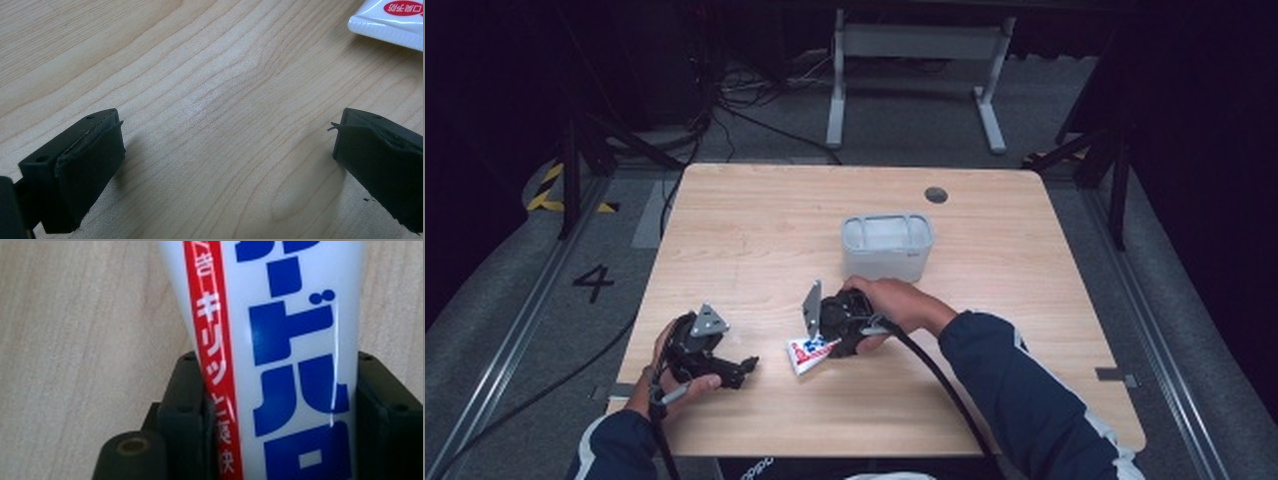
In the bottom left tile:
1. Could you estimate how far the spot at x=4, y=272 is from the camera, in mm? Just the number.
111
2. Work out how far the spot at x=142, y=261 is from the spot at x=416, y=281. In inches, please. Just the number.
3.2
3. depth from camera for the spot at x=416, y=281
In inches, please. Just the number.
4.4
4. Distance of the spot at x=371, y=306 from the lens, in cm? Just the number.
11.2
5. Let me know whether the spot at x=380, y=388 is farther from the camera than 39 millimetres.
Yes.
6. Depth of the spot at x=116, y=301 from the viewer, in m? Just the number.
0.112
